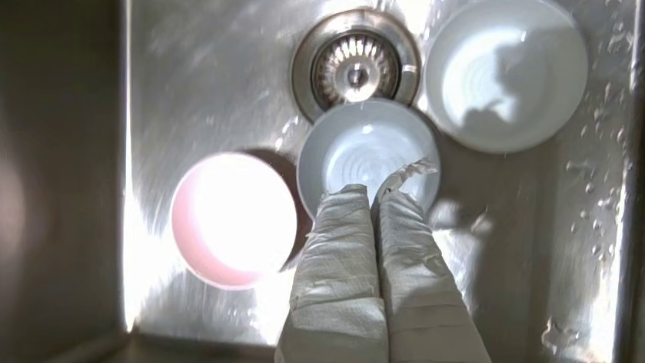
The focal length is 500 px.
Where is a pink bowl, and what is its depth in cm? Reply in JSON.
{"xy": [232, 221], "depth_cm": 48.6}
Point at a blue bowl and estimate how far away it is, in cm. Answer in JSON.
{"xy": [366, 148], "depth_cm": 44.8}
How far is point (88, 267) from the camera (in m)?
0.48
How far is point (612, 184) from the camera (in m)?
0.41
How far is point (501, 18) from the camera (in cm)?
39.0
